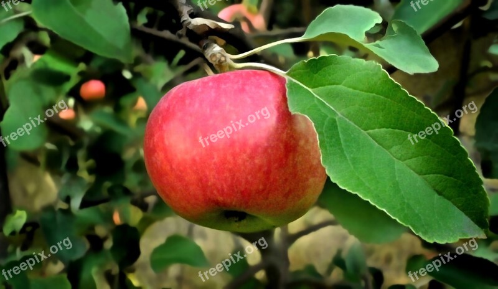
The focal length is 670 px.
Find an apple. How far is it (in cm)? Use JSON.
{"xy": [233, 152], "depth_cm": 27.4}
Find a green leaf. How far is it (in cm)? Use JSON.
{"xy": [387, 149], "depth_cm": 25.8}
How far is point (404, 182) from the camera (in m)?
0.255
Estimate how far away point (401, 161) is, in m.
0.257
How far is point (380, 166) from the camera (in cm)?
25.6
